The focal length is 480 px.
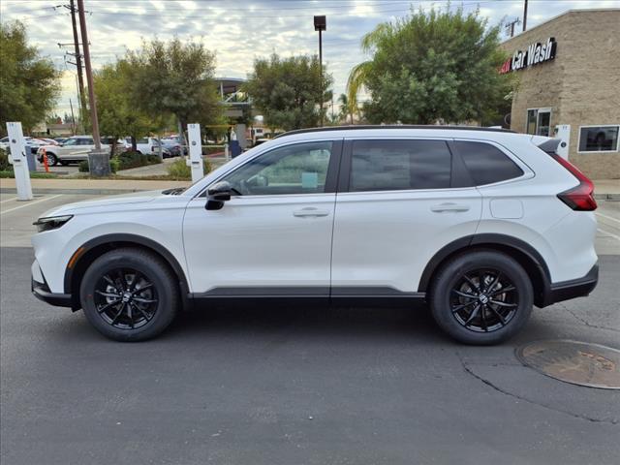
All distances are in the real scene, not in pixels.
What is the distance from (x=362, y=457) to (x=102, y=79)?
83.7 feet

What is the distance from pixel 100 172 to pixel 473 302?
16907 mm

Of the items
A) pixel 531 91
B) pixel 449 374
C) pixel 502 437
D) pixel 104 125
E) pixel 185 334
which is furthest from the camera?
pixel 104 125

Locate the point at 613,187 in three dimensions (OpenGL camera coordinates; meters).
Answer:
(8.60, 1.28, -13.69)

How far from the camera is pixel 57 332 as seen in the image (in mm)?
4367

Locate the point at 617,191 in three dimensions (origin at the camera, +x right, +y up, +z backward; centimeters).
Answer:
(823, 110, -1292)

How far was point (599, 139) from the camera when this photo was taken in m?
15.0

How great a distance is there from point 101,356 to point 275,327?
1476 millimetres

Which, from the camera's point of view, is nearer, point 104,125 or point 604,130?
point 604,130

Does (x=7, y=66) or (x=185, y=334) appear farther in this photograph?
(x=7, y=66)

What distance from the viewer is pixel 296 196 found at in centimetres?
387

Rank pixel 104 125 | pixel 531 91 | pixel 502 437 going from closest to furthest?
pixel 502 437, pixel 531 91, pixel 104 125

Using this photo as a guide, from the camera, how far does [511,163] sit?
387cm

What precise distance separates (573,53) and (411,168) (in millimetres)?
13530

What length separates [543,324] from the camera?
447cm

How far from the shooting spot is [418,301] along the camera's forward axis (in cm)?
391

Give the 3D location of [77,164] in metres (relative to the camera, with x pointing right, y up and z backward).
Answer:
(-12.90, 3.80, -26.86)

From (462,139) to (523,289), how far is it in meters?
1.30

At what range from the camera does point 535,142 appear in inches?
154

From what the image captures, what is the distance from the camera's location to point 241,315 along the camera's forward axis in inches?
188

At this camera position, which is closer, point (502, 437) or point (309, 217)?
point (502, 437)

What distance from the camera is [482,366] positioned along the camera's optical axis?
11.9 feet

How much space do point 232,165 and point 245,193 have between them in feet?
0.86
